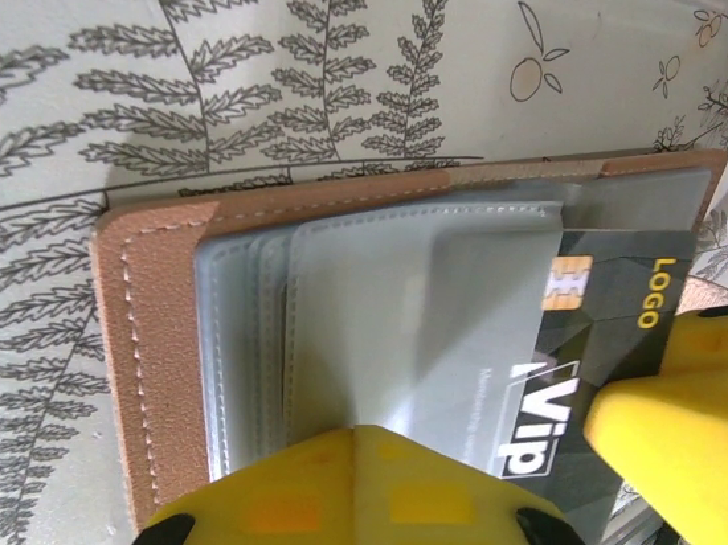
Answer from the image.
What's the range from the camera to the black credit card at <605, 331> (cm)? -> The camera is 10.6 cm from the black credit card at <605, 331>.
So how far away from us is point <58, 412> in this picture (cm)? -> I'd estimate 7.0 cm.
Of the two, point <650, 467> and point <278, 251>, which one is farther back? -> Point <650, 467>, I'd say.
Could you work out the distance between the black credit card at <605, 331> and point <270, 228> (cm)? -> Estimated: 7.3 cm.
